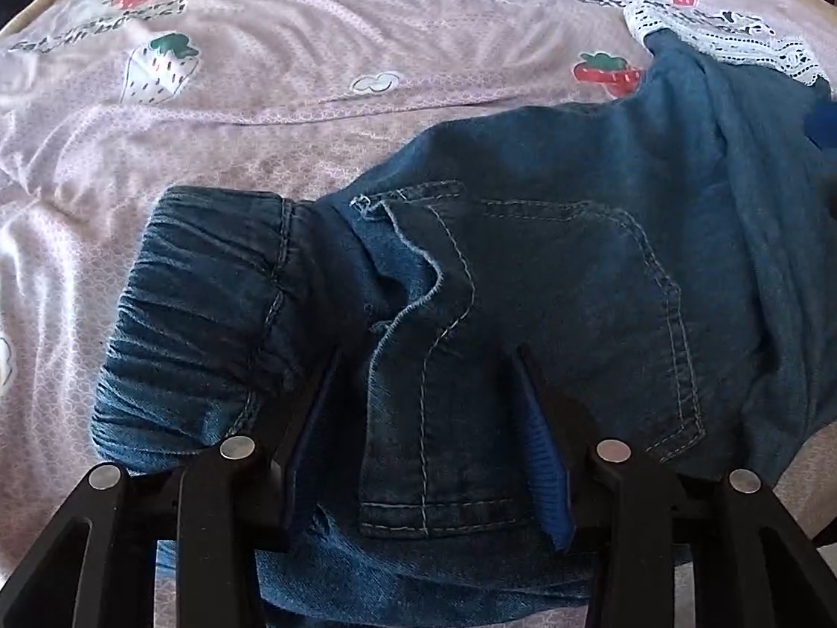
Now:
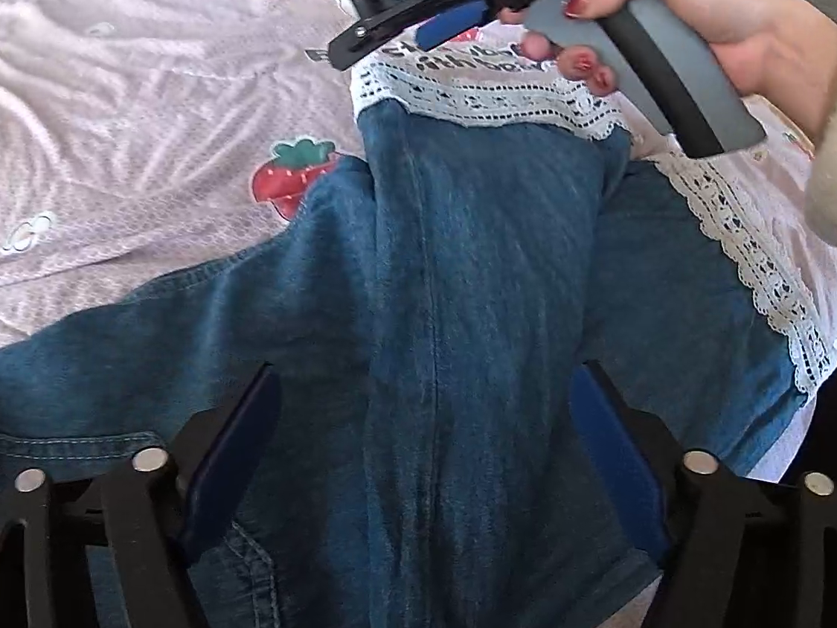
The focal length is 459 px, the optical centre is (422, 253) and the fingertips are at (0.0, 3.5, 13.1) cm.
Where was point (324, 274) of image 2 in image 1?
[674, 120]
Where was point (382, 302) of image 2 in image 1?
[733, 133]
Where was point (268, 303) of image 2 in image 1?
[651, 129]
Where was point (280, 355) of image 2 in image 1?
[662, 164]
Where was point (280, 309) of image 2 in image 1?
[657, 134]
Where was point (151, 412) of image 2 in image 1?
[587, 189]
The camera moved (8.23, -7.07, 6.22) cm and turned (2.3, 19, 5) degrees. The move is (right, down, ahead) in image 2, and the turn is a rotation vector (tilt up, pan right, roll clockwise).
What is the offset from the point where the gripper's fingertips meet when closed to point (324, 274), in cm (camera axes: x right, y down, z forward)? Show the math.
In image 1: (674, 120)
Lens distortion: too large to triangulate
Depth by eye ~ 15.9 cm
Right of the camera = (x - centre x) * depth / focal length = (324 - 422) * 15.9 / 459 = -3.4 cm
Down from the camera = (y - centre y) * depth / focal length = (274 - 253) * 15.9 / 459 = 0.7 cm
Offset = (right, down, depth) - fingertips = (-3.4, 0.7, 15.9) - (0.0, 3.5, 13.1) = (-3.4, -2.8, 2.8) cm
Between the fingers? no
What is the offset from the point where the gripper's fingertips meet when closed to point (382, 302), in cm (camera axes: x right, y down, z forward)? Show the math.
In image 1: (733, 133)
Lens distortion: too large to triangulate
Depth by eye ~ 15.2 cm
Right of the camera = (x - centre x) * depth / focal length = (382 - 422) * 15.2 / 459 = -1.3 cm
Down from the camera = (y - centre y) * depth / focal length = (302 - 253) * 15.2 / 459 = 1.6 cm
Offset = (right, down, depth) - fingertips = (-1.3, 1.6, 15.2) - (0.0, 3.5, 13.1) = (-1.3, -1.9, 2.1) cm
Between the fingers? no
